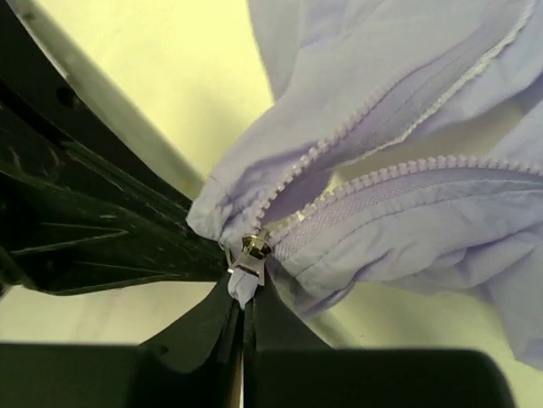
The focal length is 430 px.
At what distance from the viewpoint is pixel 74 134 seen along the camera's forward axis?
143 millimetres

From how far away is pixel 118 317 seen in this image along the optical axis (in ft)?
1.468

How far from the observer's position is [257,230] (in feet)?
0.471

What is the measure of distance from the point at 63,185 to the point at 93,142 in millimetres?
19

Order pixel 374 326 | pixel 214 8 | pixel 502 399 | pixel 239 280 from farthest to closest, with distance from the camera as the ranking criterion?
pixel 214 8
pixel 374 326
pixel 239 280
pixel 502 399

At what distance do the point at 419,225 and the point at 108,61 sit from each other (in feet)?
1.306

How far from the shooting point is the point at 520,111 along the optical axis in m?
0.222

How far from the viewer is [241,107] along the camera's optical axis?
339 millimetres

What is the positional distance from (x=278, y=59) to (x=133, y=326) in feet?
0.984

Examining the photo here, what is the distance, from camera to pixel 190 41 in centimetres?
37.0

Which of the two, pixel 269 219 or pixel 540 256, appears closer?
pixel 269 219

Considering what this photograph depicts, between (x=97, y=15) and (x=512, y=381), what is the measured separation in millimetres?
488

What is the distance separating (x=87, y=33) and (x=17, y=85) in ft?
1.252

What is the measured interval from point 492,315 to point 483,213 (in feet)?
0.299

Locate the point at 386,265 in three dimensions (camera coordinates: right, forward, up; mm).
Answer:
(41, 152, -22)

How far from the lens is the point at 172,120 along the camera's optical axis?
0.390m

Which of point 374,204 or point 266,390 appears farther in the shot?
point 374,204

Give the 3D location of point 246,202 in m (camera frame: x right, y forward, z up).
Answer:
(-0.008, 0.146, 0.000)

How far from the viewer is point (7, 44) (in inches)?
5.43

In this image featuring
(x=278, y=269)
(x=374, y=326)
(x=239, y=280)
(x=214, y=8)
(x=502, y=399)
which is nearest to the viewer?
(x=502, y=399)

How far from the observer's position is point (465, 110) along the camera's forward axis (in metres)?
0.190

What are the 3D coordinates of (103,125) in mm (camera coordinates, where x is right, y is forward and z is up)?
(-59, 151, 27)
